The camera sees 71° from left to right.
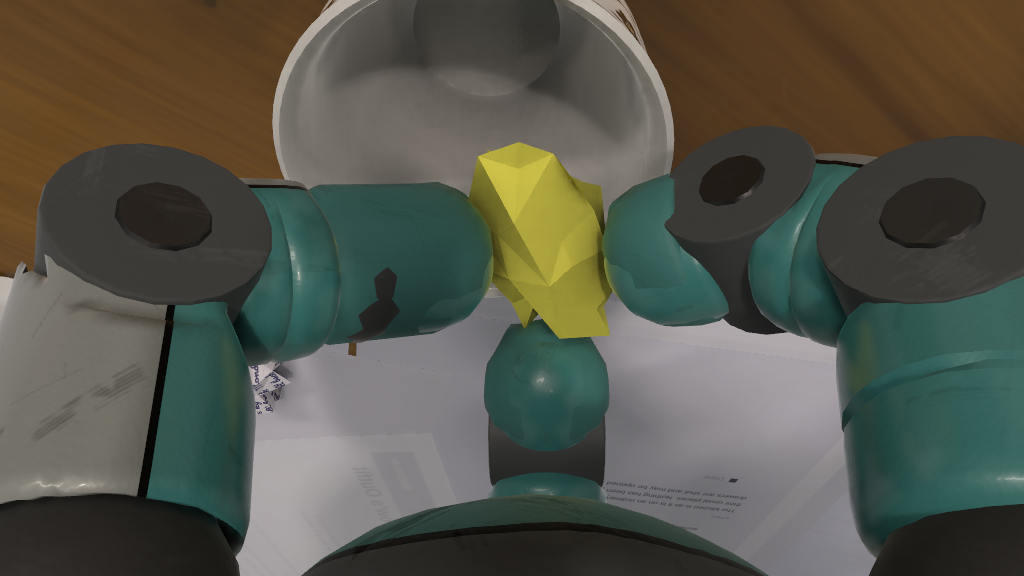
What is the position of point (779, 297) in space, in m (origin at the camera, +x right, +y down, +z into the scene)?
(0.032, 0.001, 0.087)

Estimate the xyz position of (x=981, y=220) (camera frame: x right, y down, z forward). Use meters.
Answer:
(0.046, -0.007, 0.070)

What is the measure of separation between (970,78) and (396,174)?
153mm

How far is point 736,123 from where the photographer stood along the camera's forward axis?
0.20 metres

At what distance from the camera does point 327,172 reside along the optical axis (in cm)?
14.7

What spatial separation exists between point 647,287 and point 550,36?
9.3 cm

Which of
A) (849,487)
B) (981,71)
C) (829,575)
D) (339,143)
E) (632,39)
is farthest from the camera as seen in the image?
(829,575)

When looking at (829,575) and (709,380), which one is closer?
(709,380)

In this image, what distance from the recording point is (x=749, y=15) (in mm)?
179

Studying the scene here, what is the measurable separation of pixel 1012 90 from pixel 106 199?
21.7 centimetres

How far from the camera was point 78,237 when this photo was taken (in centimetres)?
7.1

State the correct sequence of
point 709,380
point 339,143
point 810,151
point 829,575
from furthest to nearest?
1. point 829,575
2. point 709,380
3. point 339,143
4. point 810,151

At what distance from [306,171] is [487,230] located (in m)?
0.05

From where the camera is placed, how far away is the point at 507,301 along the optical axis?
0.842ft

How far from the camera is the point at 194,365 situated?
6.8cm

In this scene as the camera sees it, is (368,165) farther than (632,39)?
Yes

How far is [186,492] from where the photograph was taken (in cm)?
6.1

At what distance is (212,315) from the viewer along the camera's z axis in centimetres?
7.3

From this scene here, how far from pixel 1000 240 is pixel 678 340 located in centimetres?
20.4

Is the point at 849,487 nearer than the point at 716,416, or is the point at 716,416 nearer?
the point at 849,487

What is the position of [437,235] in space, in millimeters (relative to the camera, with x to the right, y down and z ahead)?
(-10, -7, 98)

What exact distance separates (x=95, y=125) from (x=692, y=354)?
21.4cm

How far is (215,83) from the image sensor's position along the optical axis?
0.20 m
